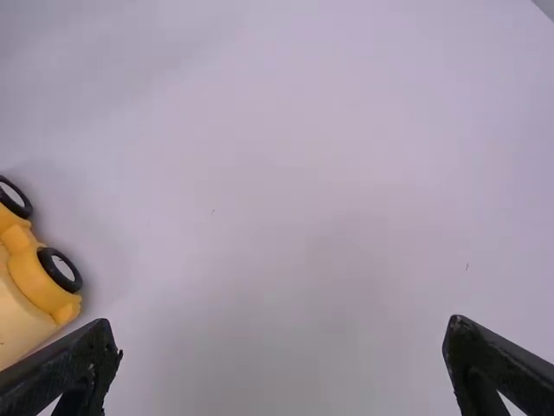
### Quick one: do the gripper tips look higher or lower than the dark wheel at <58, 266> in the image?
Lower

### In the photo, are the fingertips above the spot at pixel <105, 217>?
No

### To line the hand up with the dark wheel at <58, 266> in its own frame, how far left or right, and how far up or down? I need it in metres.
Left by 0.109 m, down by 0.024 m

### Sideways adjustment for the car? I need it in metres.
Left by 0.108 m

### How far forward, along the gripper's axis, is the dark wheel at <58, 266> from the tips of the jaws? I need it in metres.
Approximately 0.067 m

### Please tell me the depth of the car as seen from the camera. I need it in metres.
Approximately 0.152 m

